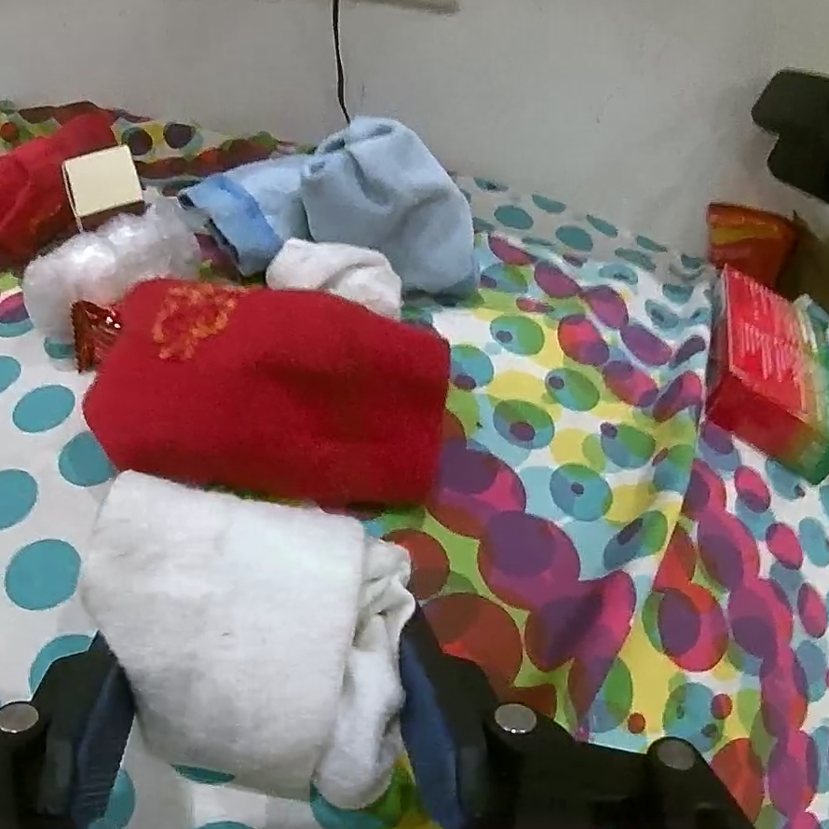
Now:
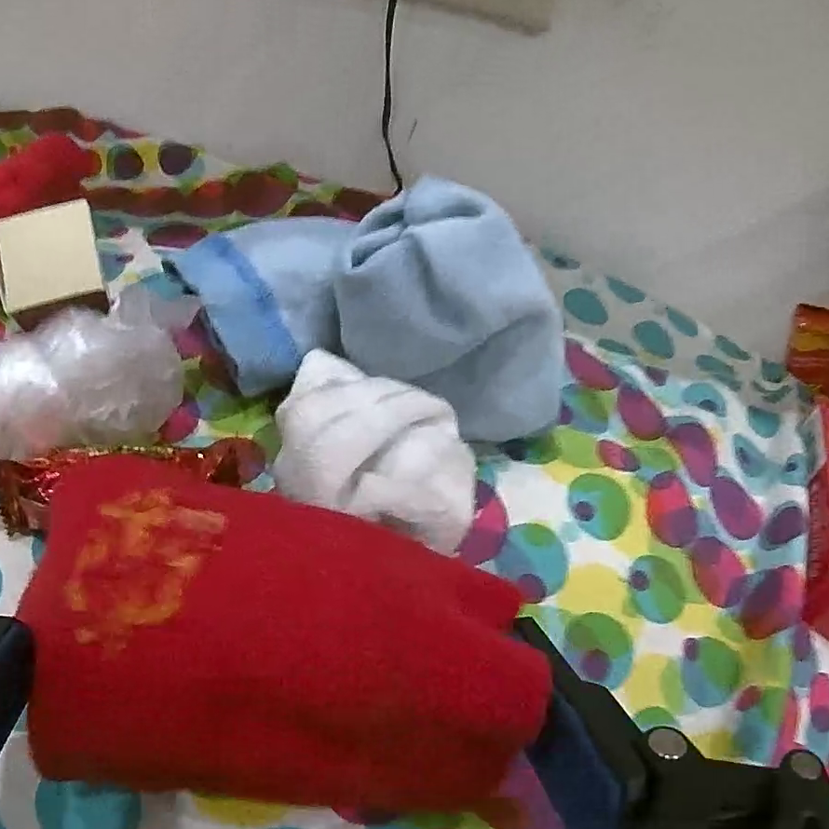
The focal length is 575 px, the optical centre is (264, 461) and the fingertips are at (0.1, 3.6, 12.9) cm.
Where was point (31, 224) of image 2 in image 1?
[89, 161]
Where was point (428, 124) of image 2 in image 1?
[372, 90]
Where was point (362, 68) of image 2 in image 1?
[317, 51]
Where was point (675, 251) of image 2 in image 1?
[588, 170]
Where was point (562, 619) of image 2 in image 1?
[490, 402]
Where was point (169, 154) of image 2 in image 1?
[172, 132]
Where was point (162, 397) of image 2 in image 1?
[186, 268]
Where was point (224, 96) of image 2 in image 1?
[212, 81]
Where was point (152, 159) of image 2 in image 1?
[159, 137]
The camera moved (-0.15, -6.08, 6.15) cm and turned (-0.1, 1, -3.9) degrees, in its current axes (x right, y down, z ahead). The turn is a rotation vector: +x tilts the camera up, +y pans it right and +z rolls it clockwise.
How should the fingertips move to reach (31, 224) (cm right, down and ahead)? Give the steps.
Same point in image 1: (89, 161)
Lens distortion: too large to triangulate
Depth ~ 13.9 cm
Right of the camera ~ -6.4 cm
Down from the camera ~ -6.5 cm
From the fingertips = (right, down, depth) - fingertips = (-6.4, -6.5, 13.9) - (0.1, 3.6, 12.9) = (-6.5, -10.1, 1.0) cm
Between the fingers? no
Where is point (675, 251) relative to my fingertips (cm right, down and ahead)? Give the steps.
Same point in image 1: (588, 170)
Lens distortion: too large to triangulate
Depth ~ 22.1 cm
Right of the camera ~ 20.8 cm
Down from the camera ~ -10.6 cm
From the fingertips = (right, down, depth) - fingertips = (20.8, -10.6, 22.1) - (0.1, 3.6, 12.9) = (20.7, -14.2, 9.2) cm
Between the fingers? no
